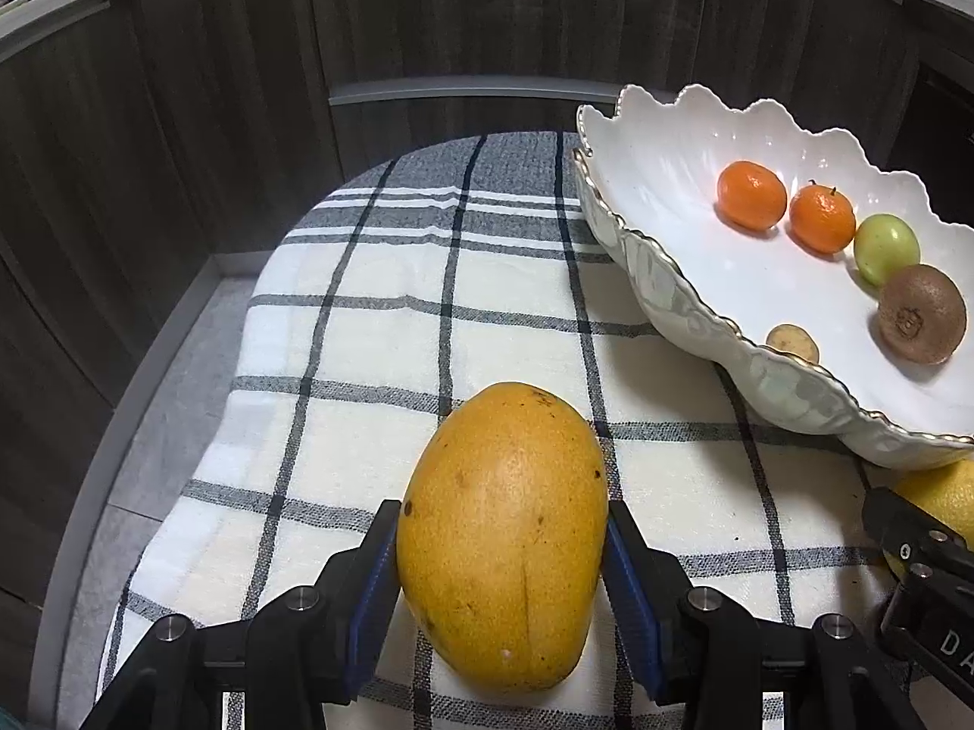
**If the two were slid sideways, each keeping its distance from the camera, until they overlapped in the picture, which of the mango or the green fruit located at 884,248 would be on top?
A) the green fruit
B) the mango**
B

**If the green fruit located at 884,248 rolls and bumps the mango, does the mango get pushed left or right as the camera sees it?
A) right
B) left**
B

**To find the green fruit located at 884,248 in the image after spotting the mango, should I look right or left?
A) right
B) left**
A

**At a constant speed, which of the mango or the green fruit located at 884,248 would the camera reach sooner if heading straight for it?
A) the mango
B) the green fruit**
A

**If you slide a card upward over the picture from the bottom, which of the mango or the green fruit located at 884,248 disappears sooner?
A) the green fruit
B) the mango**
B

